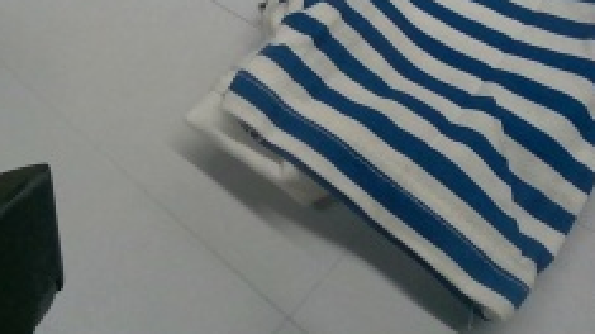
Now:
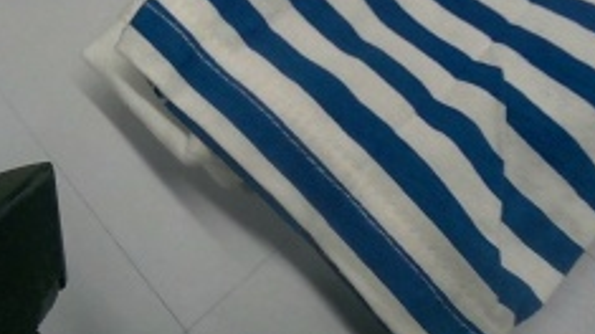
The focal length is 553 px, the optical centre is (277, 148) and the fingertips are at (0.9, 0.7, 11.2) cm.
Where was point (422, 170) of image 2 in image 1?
[452, 168]
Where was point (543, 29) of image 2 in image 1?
[517, 69]
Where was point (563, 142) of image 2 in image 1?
[547, 143]
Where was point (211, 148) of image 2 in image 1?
[300, 168]
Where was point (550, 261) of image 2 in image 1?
[553, 227]
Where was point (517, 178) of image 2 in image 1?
[518, 170]
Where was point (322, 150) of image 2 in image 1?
[379, 161]
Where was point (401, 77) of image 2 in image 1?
[424, 109]
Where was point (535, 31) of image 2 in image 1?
[512, 71]
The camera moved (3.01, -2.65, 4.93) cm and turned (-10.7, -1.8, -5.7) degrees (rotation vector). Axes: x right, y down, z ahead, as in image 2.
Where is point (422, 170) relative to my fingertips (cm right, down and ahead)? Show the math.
Same point in image 1: (452, 168)
Lens distortion: small
Without the rotation = (452, 168) rotated by (10.7, 1.8, 5.7) degrees = (475, 83)
Disparity in y = 83 - 170 = -87 px
Pixels from centre = 83 - 148 = -65 px
Depth = (focal length · move down - pixels from centre · move ahead) / disparity = (553 · (-2.65) - (-65) · 4.93) / (-87) = (-1465.45 - (-320.45)) / (-87) = -1145 / (-87) = 13.2 cm
Right of the camera = (x - centre x) · depth / focal length = (422 - 277) · 13.2 / 553 = 3.5 cm
Down from the camera = (y - centre y) · depth / focal length = (170 - 148) · 13.2 / 553 = 0.5 cm
From the fingertips = (right, down, depth) - fingertips = (3.5, 0.5, 13.2) - (0.9, 0.7, 11.2) = (2.6, -0.2, 2.0) cm
Between the fingers? no
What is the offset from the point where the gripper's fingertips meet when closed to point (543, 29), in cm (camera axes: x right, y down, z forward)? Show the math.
Same point in image 1: (517, 69)
Lens distortion: small
Without the rotation = (517, 69) rotated by (10.7, 1.8, 5.7) degrees = (561, -15)
Disparity in y = -15 - 29 = -44 px
Pixels from centre = -15 - 148 = -163 px
Depth = (focal length · move down - pixels from centre · move ahead) / disparity = (553 · (-2.65) - (-163) · 4.93) / (-44) = (-1465.45 - (-803.59)) / (-44) = -661.86 / (-44) = 15.0 cm
Right of the camera = (x - centre x) · depth / focal length = (543 - 277) · 15.0 / 553 = 7.2 cm
Down from the camera = (y - centre y) · depth / focal length = (29 - 148) · 15.0 / 553 = -3.2 cm
From the fingertips = (right, down, depth) - fingertips = (7.2, -3.2, 15.0) - (0.9, 0.7, 11.2) = (6.3, -3.9, 3.8) cm
Between the fingers? no
